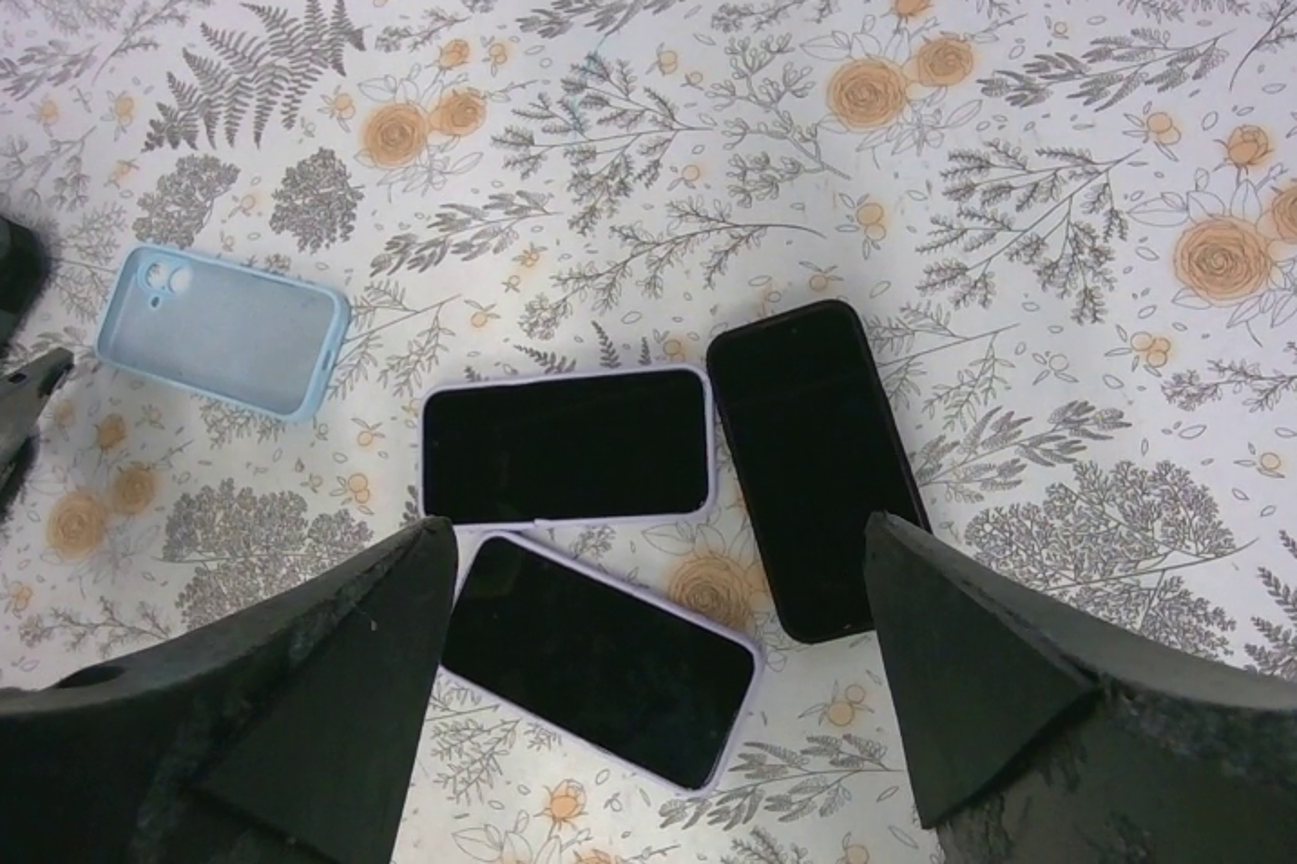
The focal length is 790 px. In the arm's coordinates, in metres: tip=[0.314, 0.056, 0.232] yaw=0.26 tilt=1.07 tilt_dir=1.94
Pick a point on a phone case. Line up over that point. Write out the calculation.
Phone case: pixel (220, 328)
Where the gripper would land: (758, 565)
Gap right in the image ≈ -0.300 m
Gap up in the image ≈ 0.135 m
Image right, in the arm's axes = (cos(yaw), sin(yaw)) = (cos(0.26), sin(0.26)) = (0.966, 0.257)
Image up, in the arm's axes = (-sin(yaw), cos(yaw)) = (-0.257, 0.966)
Move = gap right × image right + gap up × image up = -0.300 × (0.966, 0.257) + 0.135 × (-0.257, 0.966) = (-0.324, 0.053) m
Goal = tip + move = (0.314, 0.056) + (-0.324, 0.053) = (-0.010, 0.109) m
Length of the move = √((-0.324)² + 0.053²) = 0.328 m
Lined up before moving (within 0.02 m)? 0.328 ≥ 0.02, so no
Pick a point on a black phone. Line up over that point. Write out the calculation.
Black phone: pixel (821, 464)
Where the gripper would land: (758, 565)
Gap right in the image ≈ 0.031 m
Gap up in the image ≈ 0.045 m
Image right, in the arm's axes = (cos(yaw), sin(yaw)) = (cos(0.26), sin(0.26)) = (0.966, 0.257)
Image up, in the arm's axes = (-sin(yaw), cos(yaw)) = (-0.257, 0.966)
Move = gap right × image right + gap up × image up = 0.031 × (0.966, 0.257) + 0.045 × (-0.257, 0.966) = (0.018, 0.051) m
Goal = tip + move = (0.314, 0.056) + (0.018, 0.051) = (0.332, 0.107) m
Length of the move = √(0.018² + 0.051²) = 0.054 m
Lined up before moving (within 0.02 m)? 0.054 ≥ 0.02, so no
